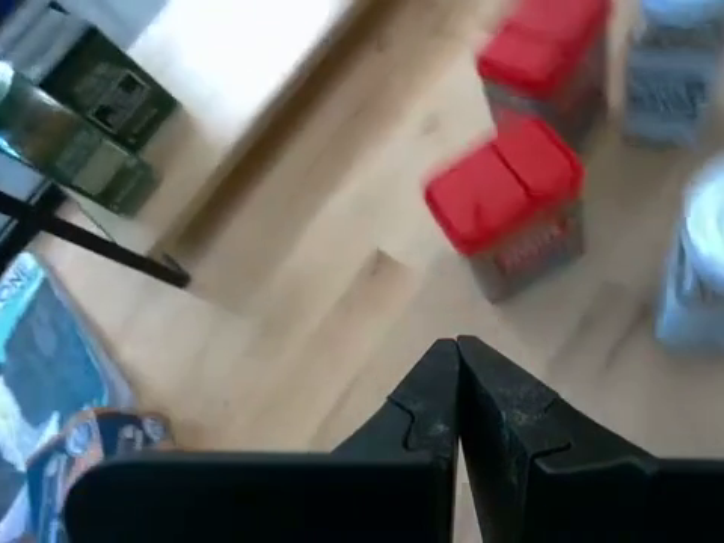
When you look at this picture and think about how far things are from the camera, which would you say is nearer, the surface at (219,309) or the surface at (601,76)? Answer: the surface at (601,76)
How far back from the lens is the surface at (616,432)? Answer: about 22.7 cm
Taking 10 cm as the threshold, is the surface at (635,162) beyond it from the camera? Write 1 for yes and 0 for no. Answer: 1
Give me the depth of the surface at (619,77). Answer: about 29.6 cm
